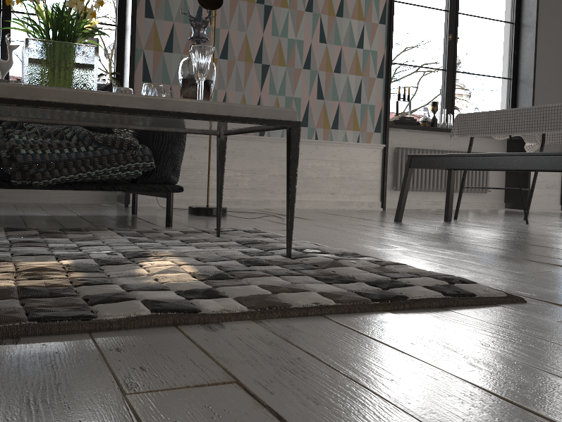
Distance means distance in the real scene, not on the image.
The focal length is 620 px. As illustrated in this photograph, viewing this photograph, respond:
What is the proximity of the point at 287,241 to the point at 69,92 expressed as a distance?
2.65 feet

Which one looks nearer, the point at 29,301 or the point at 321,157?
the point at 29,301

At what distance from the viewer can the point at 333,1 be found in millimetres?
5349

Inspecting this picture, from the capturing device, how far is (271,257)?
2.03 m

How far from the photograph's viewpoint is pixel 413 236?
126 inches

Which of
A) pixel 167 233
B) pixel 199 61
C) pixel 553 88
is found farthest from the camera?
pixel 553 88

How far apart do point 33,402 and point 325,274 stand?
3.36 feet

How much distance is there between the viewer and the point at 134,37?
4.62 metres

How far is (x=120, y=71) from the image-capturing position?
4830 mm

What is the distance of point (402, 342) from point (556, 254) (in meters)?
1.78

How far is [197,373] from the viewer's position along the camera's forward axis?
92cm

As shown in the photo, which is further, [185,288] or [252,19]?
[252,19]

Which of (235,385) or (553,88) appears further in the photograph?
(553,88)

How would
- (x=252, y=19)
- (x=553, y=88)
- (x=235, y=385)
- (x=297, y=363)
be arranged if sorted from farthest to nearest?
(x=553, y=88) → (x=252, y=19) → (x=297, y=363) → (x=235, y=385)

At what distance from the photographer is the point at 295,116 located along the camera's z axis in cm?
201

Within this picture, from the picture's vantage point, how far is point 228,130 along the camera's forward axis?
2432 mm

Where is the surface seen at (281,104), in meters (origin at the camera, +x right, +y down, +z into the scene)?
(0.00, -0.89, 5.21)

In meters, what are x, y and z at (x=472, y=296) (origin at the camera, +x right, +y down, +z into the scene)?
(0.47, 0.21, 1.53)

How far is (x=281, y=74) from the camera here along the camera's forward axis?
204 inches

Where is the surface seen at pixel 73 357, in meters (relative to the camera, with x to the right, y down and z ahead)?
(-0.32, 0.22, 0.97)

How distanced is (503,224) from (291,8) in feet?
8.08

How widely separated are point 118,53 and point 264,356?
4245mm

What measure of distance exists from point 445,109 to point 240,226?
337 centimetres
